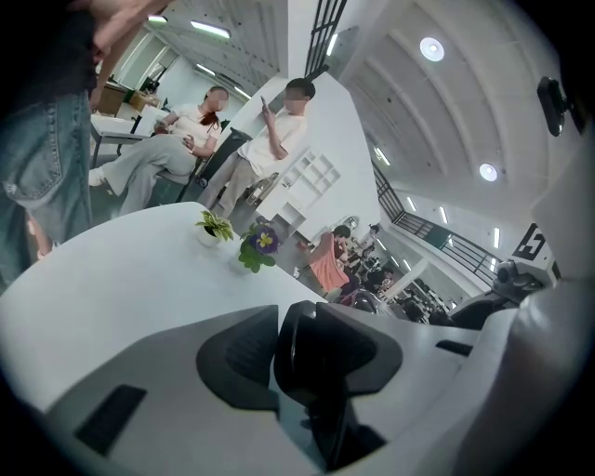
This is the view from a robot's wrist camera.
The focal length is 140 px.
[request] Which one is more distant from the lens: the surface at (229,228) or the surface at (286,181)?
[reply] surface at (286,181)
[request] Which one is more distant from the lens: the surface at (282,162) or the surface at (214,297)?
[reply] surface at (282,162)
[request] Which one is more distant from the lens: the surface at (318,232) or the surface at (259,262)?
[reply] surface at (318,232)
